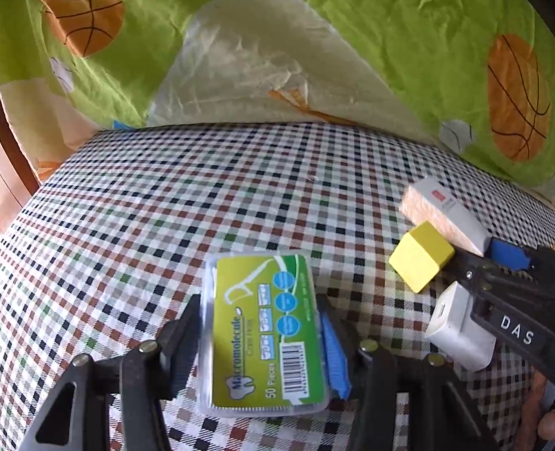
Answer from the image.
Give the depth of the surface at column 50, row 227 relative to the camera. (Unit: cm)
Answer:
around 15.2cm
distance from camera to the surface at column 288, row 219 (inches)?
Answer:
around 6.5in
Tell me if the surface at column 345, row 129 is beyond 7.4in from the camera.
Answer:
yes
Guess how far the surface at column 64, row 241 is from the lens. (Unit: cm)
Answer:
around 14.2cm
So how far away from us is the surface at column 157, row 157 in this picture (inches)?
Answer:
around 8.5in
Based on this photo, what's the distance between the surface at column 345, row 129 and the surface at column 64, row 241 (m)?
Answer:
around 0.306m
